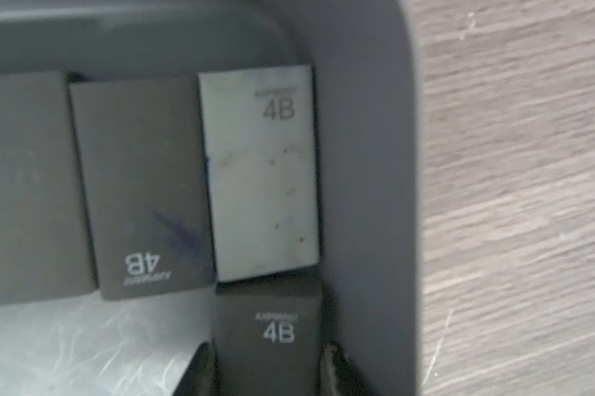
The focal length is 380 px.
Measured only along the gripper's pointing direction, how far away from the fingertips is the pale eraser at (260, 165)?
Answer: Approx. 1.1 centimeters
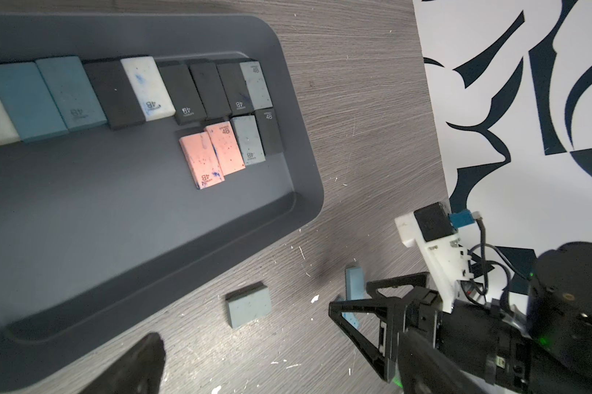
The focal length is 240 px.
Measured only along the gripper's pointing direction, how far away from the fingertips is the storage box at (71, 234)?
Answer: Approx. 8.7 centimeters
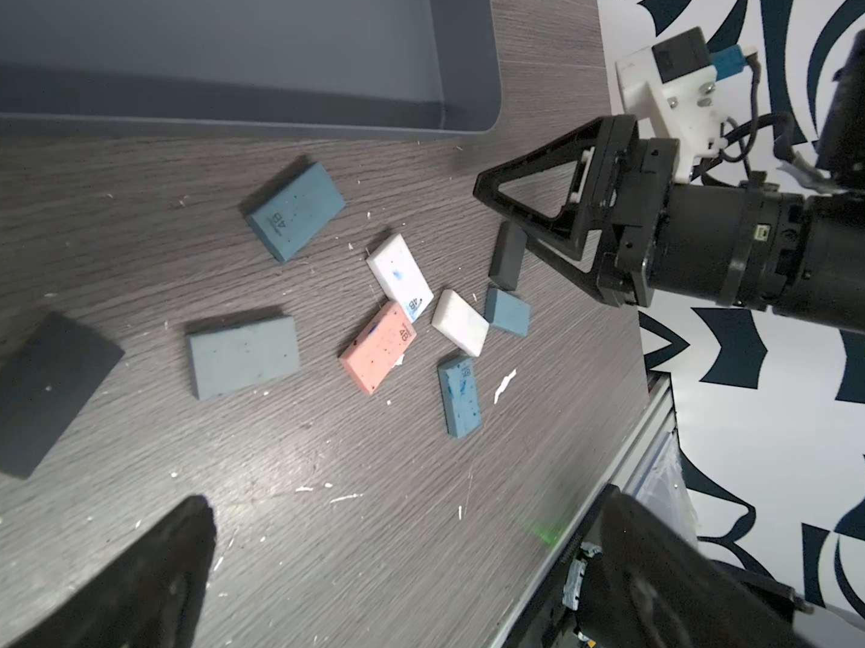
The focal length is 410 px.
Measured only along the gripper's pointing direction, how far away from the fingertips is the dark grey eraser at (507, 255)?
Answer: Approx. 23.0 centimeters
